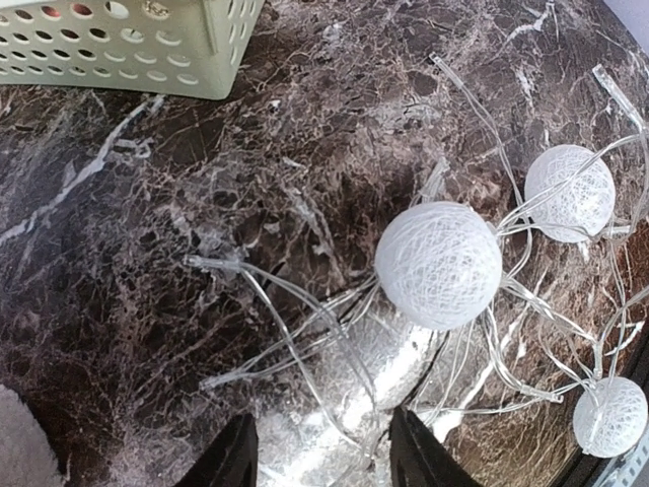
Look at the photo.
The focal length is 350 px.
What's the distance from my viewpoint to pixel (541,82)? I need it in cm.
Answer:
17.9cm
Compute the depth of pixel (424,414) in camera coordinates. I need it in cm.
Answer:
15.2cm
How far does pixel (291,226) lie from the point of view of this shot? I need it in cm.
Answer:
15.2cm
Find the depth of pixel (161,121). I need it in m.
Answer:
0.149m
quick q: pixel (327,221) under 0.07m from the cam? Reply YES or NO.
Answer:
NO
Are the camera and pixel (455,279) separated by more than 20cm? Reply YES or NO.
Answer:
NO
